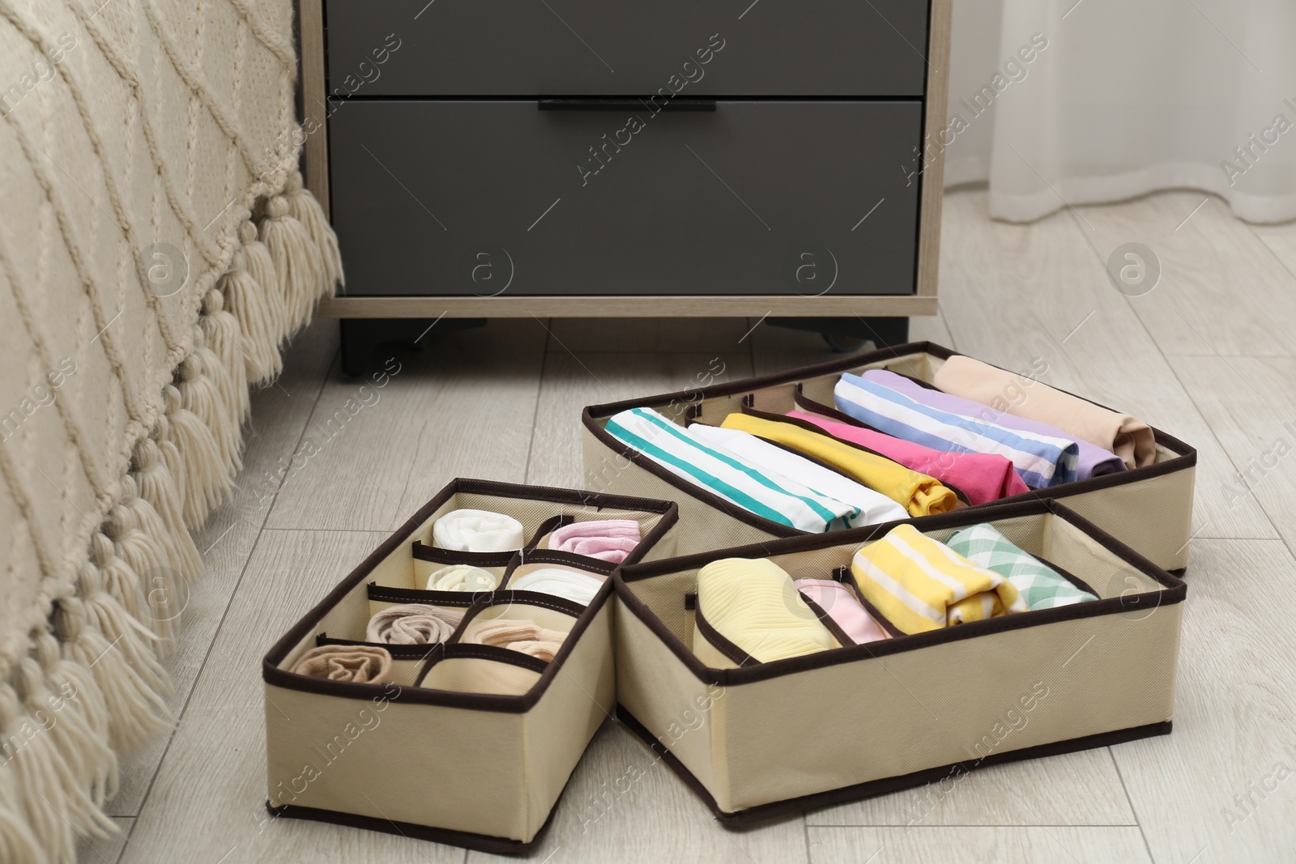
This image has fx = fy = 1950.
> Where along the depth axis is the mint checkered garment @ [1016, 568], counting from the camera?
45.0 inches
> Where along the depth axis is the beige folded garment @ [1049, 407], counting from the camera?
53.3 inches
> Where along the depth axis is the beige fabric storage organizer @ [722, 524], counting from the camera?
48.5 inches
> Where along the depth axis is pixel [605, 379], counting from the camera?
63.5 inches
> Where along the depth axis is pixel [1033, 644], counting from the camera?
42.6 inches
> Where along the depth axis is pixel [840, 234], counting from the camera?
60.5 inches
